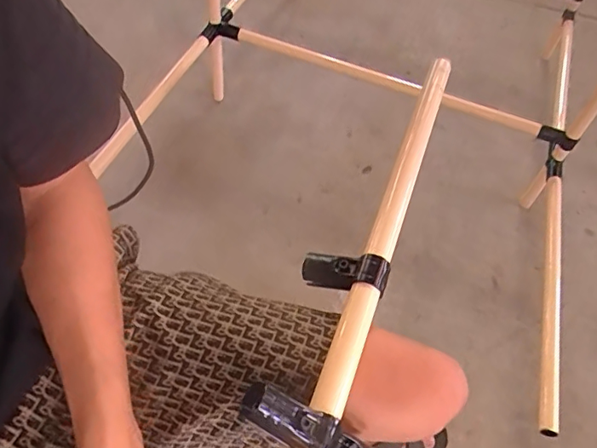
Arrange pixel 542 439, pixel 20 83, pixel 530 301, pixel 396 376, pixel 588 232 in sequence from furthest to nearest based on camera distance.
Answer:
pixel 588 232
pixel 530 301
pixel 542 439
pixel 396 376
pixel 20 83

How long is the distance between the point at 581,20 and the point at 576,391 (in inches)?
52.47

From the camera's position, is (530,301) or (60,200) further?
(530,301)

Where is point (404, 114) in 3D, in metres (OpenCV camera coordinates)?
(0.237, -0.244, 1.158)

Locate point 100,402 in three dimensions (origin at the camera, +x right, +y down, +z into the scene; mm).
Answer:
(-137, 123, 360)

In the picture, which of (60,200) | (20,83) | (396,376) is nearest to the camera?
(20,83)

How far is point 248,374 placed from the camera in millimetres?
447

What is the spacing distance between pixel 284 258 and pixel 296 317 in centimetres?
63.9

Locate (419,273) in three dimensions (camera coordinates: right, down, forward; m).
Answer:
(0.252, 0.104, 1.082)

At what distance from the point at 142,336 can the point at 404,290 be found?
2.291 feet

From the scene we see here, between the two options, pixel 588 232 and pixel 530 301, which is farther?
pixel 588 232

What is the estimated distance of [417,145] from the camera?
0.625 metres

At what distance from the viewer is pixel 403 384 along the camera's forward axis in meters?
0.446

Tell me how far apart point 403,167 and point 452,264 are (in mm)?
553

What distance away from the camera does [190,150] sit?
1254 millimetres

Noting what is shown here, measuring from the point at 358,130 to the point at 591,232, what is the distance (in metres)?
0.582

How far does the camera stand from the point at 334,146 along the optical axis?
4.355ft

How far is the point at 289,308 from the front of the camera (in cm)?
49.0

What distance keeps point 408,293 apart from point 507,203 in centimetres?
34.2

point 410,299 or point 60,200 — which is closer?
point 60,200

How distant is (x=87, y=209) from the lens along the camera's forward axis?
0.400m

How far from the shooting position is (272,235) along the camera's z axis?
3.780 feet

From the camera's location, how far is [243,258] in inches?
44.11
